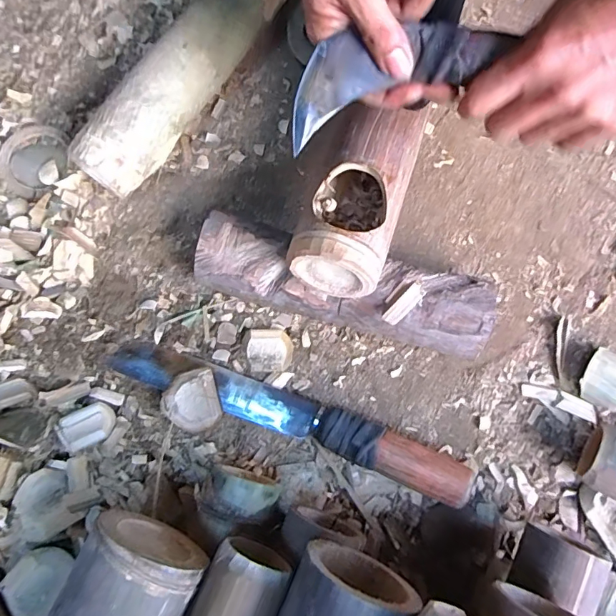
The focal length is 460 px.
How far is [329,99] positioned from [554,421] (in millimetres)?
344

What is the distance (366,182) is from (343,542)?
0.306 m

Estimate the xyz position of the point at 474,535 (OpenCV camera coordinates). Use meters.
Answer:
(0.144, 0.197, 0.399)

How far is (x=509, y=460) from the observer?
1.373 feet

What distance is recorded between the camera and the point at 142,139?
0.444 meters

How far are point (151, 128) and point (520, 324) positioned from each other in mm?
405

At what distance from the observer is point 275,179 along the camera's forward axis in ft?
1.615

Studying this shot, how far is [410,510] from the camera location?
40.7cm

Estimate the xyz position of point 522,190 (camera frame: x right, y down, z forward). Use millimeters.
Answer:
(224, -123, 481)

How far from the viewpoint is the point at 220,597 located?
0.294m

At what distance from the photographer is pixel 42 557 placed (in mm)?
363

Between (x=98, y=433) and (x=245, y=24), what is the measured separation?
415mm

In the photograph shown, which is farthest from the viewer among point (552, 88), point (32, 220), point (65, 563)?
point (32, 220)

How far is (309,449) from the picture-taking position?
41.9 centimetres

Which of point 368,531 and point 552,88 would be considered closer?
point 552,88

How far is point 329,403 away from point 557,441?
0.211 meters

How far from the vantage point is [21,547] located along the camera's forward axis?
366 mm

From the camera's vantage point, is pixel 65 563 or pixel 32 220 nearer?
pixel 65 563

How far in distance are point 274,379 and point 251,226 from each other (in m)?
0.145

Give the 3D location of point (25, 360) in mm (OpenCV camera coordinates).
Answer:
(-268, 50, 437)

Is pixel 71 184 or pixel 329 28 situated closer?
pixel 329 28

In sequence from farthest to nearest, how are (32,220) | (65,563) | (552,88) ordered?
(32,220)
(65,563)
(552,88)

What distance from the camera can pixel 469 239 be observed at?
46.9 cm
